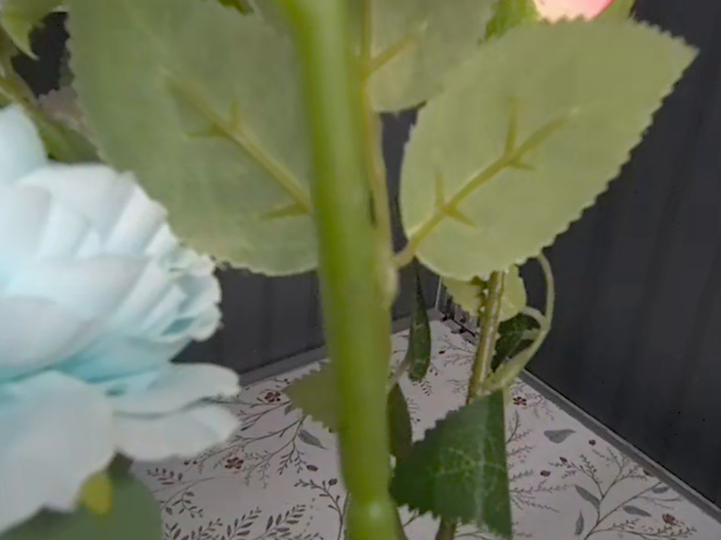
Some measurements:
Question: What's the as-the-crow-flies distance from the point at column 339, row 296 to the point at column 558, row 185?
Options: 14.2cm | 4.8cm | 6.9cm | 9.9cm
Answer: 4.8cm

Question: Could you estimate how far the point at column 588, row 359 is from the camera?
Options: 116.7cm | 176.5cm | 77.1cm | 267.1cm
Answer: 77.1cm

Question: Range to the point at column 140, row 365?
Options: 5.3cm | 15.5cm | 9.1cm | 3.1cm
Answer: 9.1cm

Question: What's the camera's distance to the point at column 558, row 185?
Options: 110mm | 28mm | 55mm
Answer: 110mm

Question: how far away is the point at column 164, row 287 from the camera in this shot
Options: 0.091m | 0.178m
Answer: 0.091m

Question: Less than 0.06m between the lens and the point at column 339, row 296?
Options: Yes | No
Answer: No

